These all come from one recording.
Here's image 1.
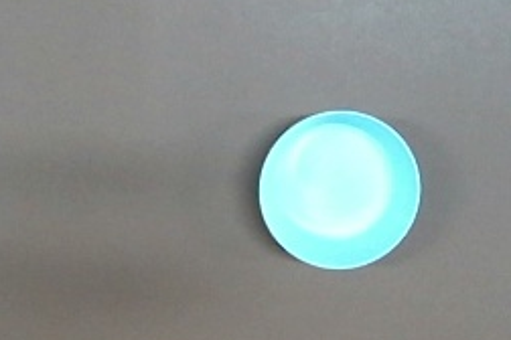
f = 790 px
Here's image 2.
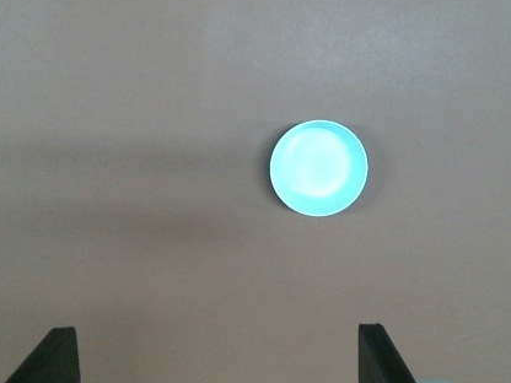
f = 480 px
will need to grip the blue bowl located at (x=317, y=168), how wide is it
12.4 cm
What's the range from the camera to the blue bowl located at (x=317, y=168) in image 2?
62.6 cm
